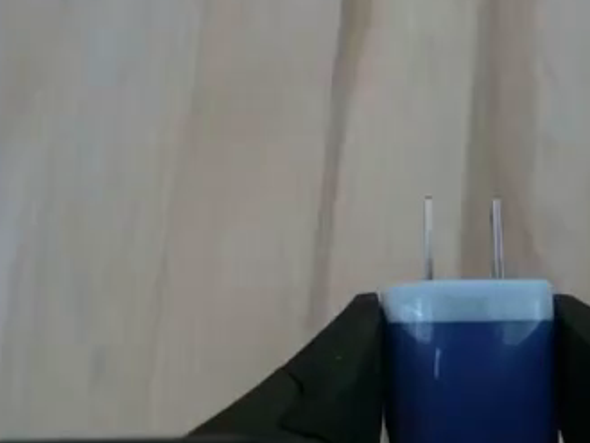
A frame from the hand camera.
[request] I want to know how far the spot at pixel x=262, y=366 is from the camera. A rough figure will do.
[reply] 185 millimeters
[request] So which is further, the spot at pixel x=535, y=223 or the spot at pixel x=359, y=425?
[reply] The spot at pixel x=535, y=223
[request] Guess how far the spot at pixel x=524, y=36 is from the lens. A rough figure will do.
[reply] 188 millimeters
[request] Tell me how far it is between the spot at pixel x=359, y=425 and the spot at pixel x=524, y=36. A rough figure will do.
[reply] 161 millimeters
